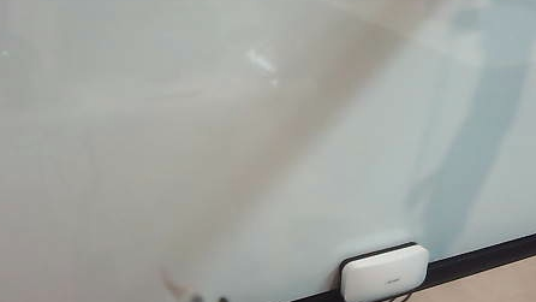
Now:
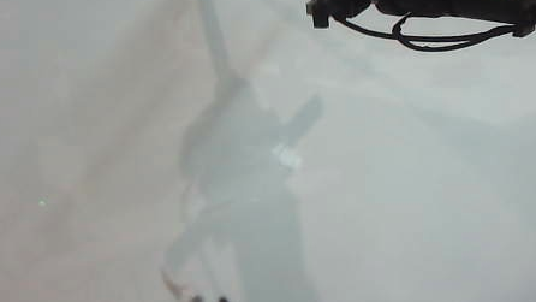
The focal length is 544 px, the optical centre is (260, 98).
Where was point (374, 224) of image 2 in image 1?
[346, 139]
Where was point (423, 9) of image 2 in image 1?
moved
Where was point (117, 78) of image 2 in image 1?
out of view
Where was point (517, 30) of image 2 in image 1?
moved
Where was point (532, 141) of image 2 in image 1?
[520, 87]
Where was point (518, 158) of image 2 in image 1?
[502, 101]
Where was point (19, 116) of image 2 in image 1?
out of view
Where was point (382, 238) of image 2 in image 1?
[351, 155]
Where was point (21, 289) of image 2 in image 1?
out of view
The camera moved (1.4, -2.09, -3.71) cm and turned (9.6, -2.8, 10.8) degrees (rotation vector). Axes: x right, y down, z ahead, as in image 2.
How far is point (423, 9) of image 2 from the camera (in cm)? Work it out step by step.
In image 1: it moved, so can't triangulate
Estimated depth ≈ 38.8 cm
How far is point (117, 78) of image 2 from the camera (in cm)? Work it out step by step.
In image 1: out of view, so can't triangulate
Estimated depth ≈ 54.0 cm
